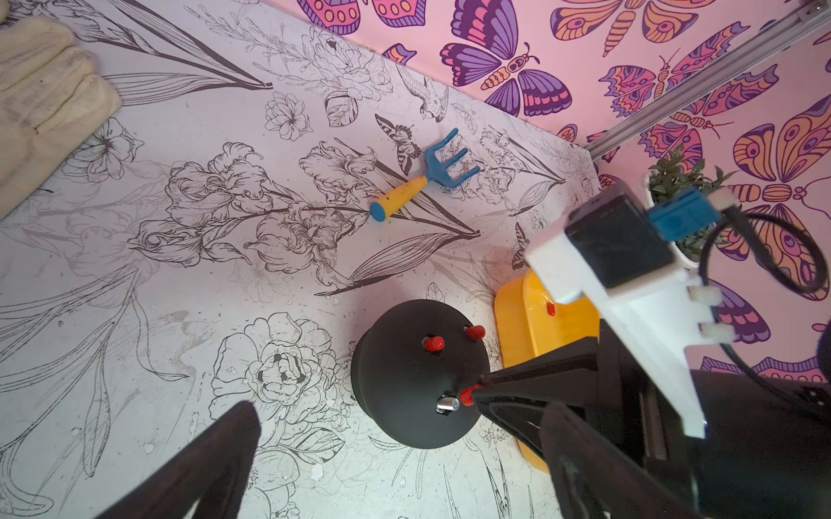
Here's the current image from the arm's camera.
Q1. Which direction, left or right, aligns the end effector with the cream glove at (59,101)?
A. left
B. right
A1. A.

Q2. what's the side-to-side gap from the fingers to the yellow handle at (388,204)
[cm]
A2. Left 1.6 cm

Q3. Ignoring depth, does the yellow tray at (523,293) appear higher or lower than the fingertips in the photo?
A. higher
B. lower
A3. A.

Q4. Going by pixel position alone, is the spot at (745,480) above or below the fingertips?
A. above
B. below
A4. B.

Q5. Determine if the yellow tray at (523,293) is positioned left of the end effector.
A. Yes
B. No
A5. B.

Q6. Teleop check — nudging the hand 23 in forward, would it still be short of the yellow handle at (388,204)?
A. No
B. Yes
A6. A.

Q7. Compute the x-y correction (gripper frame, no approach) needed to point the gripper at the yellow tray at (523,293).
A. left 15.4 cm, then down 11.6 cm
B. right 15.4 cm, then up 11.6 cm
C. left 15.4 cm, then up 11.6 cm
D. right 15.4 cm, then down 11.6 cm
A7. D.

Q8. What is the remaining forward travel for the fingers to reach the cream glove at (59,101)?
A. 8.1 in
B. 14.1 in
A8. A.

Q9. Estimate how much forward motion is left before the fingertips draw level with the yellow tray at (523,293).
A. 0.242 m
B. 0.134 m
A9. A.

